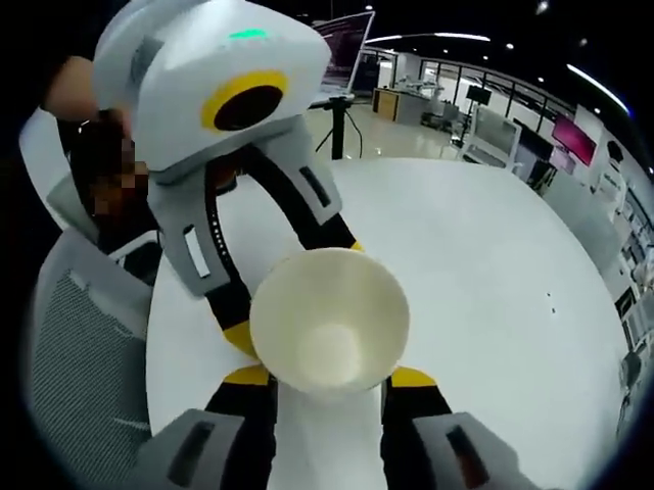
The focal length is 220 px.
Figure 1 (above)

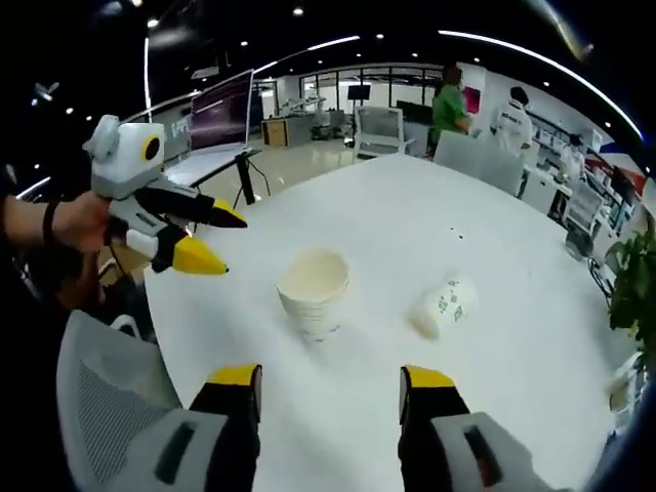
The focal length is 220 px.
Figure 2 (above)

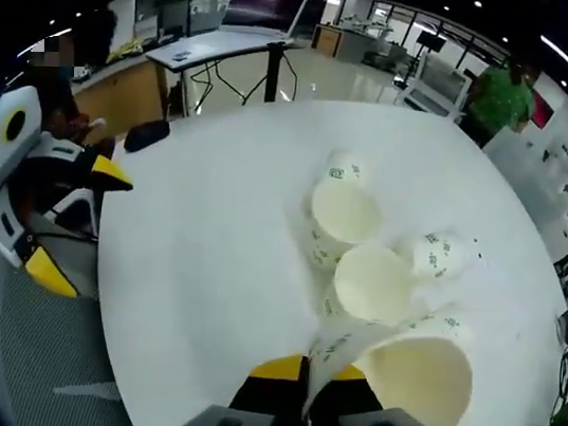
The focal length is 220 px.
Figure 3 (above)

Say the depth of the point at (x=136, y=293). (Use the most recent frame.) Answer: 8.2 inches.
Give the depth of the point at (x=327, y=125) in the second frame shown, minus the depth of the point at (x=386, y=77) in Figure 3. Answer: 28.5 inches.
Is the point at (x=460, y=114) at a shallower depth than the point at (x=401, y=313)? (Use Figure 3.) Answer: No.
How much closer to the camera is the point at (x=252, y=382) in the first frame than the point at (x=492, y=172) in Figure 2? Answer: 24.5 inches.
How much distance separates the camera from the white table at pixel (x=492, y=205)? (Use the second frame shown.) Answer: 22.7 inches.
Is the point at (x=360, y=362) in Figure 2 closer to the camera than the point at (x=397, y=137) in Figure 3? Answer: Yes.
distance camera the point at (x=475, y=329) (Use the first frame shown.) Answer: 8.1 inches.
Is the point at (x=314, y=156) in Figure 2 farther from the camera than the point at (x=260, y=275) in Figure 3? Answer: Yes.
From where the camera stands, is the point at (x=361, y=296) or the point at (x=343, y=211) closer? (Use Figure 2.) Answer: The point at (x=361, y=296).
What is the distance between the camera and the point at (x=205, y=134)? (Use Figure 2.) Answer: 21.3 inches.
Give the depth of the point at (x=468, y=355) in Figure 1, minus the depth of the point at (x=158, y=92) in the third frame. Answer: -44.9 inches.
